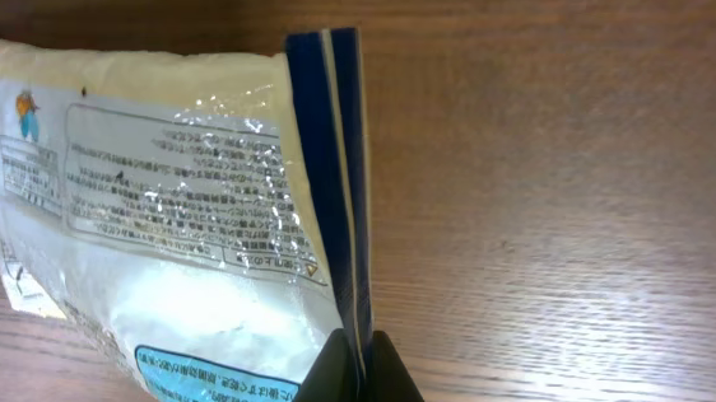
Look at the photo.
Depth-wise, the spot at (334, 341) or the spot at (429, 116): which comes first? the spot at (334, 341)
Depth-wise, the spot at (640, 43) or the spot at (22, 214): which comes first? the spot at (640, 43)
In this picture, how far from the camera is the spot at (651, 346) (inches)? 7.1 in
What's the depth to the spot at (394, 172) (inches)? 6.7 in
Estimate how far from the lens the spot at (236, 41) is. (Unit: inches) 6.4 in
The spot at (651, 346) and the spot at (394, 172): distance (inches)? 5.4 in
